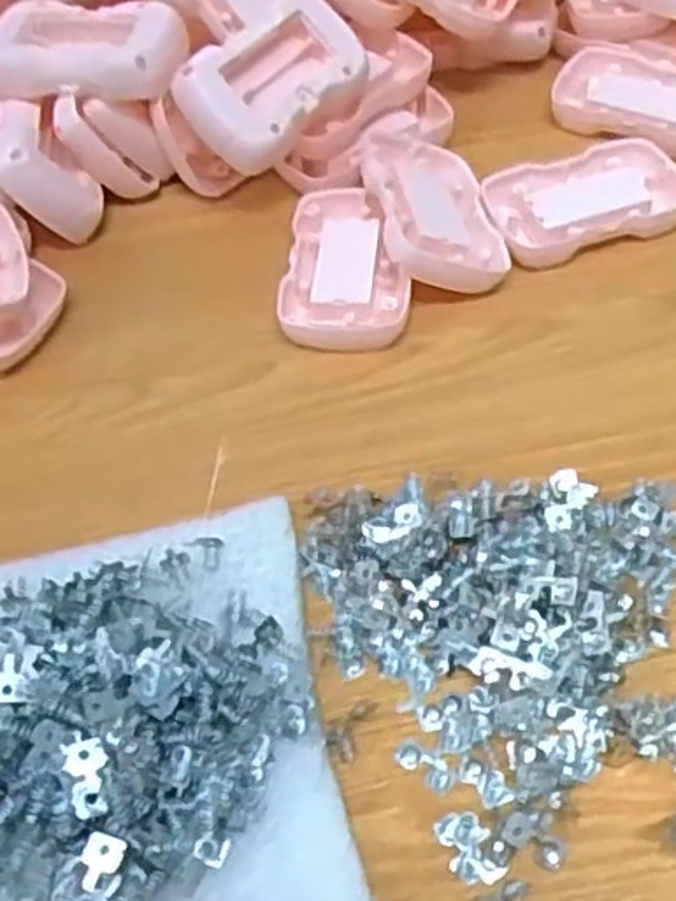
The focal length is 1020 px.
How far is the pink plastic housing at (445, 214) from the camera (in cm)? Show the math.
Opposite edges: (395, 135), (468, 294)
True span ≈ 7.8 cm
Apparent span = √((468 - 395)² + (294 - 135)²) = 175 px
Distance = focal length · true span / apparent span = 1020 · 7.8 / 175 = 45.5 cm
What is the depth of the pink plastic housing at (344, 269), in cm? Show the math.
Opposite edges: (344, 188), (344, 352)
True span ≈ 7.3 cm
Apparent span = 352 - 188 = 164 px
Distance = focal length · true span / apparent span = 1020 · 7.3 / 164 = 45.4 cm
